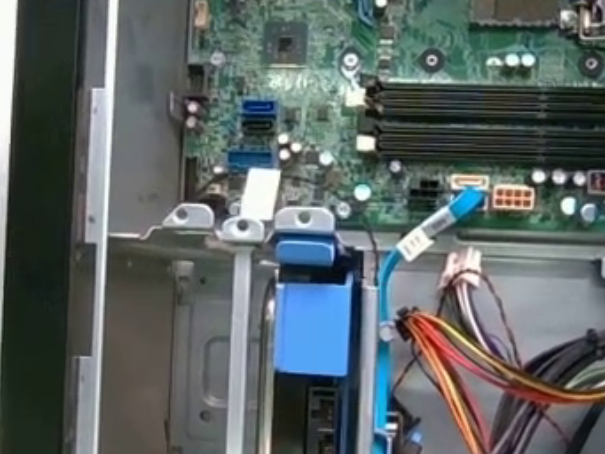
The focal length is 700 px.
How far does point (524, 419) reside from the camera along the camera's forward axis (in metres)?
0.28

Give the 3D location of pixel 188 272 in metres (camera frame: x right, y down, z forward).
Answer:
(-0.058, 0.023, 0.359)

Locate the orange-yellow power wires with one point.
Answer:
[522,382]

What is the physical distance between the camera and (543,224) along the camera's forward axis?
0.33 meters

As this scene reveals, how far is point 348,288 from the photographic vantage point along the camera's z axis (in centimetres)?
20.0

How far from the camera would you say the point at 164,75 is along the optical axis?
1.073 ft

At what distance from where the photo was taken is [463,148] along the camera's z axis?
33.2 cm

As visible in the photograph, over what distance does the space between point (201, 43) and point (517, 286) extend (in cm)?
19.6

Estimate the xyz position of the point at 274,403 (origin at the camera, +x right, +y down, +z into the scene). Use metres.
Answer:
(-0.008, 0.052, 0.203)

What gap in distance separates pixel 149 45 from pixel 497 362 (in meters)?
0.20

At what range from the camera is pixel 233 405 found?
0.667 feet

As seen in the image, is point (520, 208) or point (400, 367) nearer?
point (520, 208)

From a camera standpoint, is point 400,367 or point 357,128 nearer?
point 357,128

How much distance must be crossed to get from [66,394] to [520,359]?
0.742 ft

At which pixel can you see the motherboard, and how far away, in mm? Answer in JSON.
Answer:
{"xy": [451, 20], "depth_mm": 345}

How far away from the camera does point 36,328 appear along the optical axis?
19.2 centimetres

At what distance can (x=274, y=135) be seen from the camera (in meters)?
0.35

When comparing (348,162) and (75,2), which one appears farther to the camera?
(348,162)

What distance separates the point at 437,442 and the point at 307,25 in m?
0.21
